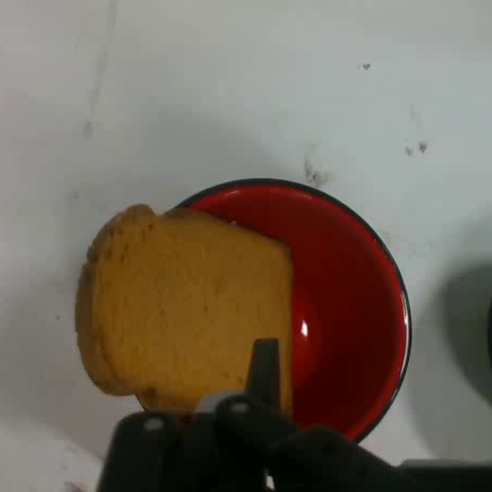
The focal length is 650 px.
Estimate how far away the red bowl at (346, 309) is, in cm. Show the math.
Physical span ≈ 13.8 cm
Edges: (257, 180), (384, 413)
Span in pixels = √((384 - 257)² + (413 - 180)²) = 265 px
Distance = focal length · physical span / span in pixels = 650 · 13.8 / 265 = 33.8 cm
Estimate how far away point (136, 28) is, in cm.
41.7
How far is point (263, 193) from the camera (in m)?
0.344
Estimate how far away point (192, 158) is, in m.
0.402
